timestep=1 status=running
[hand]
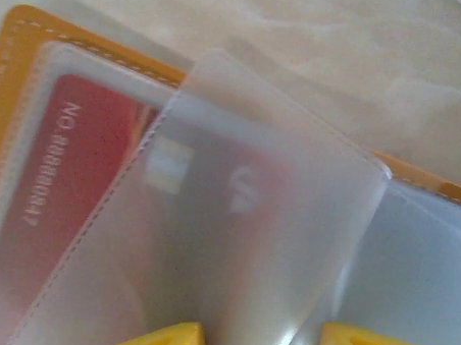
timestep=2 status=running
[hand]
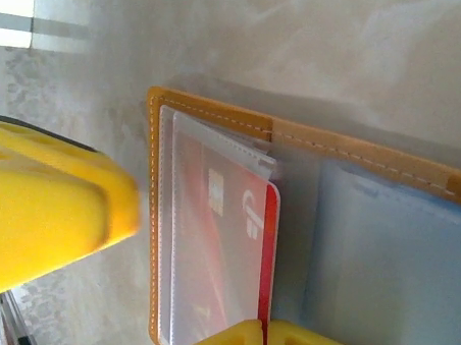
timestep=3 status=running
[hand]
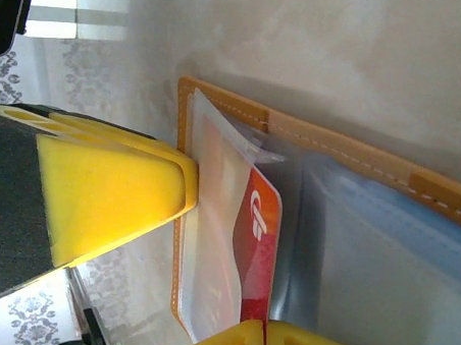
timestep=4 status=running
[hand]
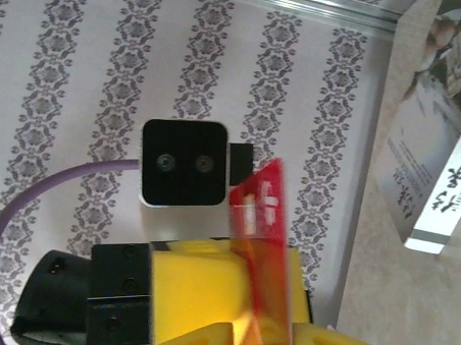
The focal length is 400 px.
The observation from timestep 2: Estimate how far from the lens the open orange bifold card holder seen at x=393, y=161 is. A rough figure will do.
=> 3 inches
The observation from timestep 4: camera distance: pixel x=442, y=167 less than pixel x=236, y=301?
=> no
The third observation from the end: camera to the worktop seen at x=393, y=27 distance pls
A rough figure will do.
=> 3 inches
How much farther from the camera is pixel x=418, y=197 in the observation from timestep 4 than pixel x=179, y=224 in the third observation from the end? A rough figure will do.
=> 10 inches
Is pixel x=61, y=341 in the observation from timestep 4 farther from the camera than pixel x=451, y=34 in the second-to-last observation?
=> yes
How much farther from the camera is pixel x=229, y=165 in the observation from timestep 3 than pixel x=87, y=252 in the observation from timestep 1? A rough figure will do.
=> 1 inch
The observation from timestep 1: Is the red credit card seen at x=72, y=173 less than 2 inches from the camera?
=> no
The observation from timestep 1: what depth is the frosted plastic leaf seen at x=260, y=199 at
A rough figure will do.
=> 3 inches
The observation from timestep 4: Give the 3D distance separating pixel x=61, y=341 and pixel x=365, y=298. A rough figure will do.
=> 18 inches
